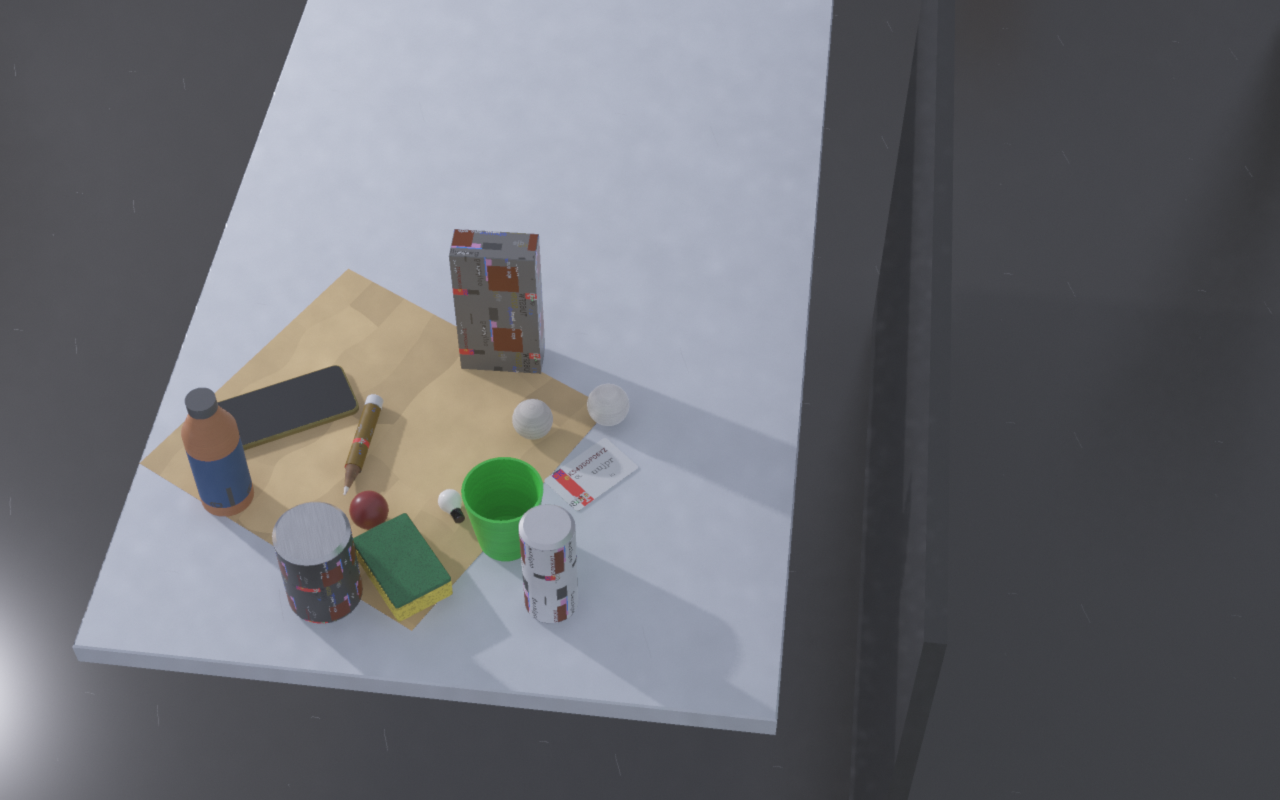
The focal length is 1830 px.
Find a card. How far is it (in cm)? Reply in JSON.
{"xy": [591, 474], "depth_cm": 191.2}
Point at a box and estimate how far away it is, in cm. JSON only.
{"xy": [498, 300], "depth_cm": 191.1}
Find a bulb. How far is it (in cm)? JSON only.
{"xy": [452, 504], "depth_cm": 186.3}
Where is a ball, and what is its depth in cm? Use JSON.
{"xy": [608, 404], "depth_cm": 192.1}
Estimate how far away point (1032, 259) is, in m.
2.997
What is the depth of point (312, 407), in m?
1.958
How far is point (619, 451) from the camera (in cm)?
193.2
